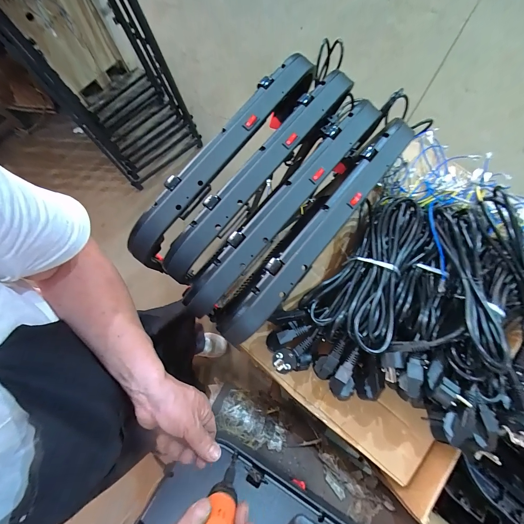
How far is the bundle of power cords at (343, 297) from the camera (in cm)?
42.3
